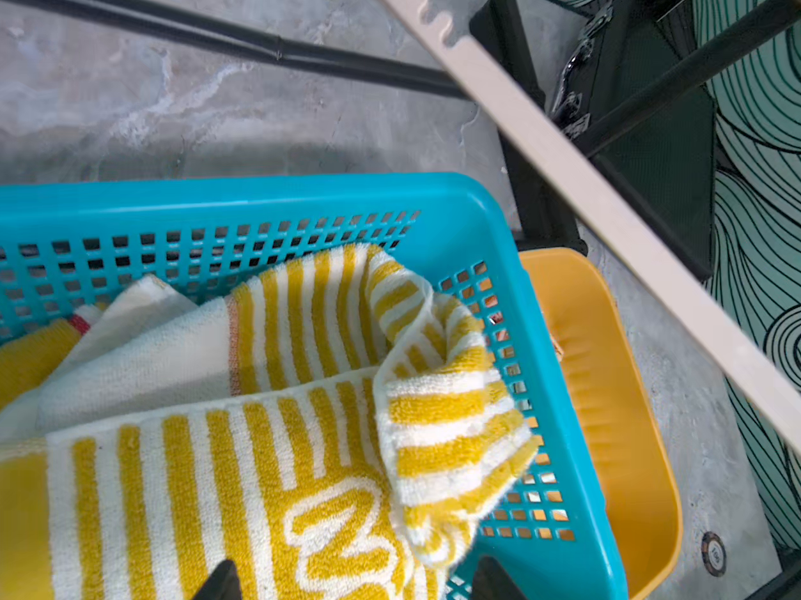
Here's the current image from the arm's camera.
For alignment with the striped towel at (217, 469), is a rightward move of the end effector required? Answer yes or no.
No.

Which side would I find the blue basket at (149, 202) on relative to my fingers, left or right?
It's left for the blue basket at (149, 202).

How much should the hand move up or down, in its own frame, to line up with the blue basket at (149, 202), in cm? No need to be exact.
Go 5 centimeters up.

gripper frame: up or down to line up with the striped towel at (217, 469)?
Go down.

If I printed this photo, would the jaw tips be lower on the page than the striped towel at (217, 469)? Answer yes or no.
Yes.

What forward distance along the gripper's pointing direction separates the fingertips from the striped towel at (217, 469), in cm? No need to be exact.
Around 6 centimeters forward.

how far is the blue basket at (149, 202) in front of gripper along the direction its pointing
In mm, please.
Estimated 113 millimeters.

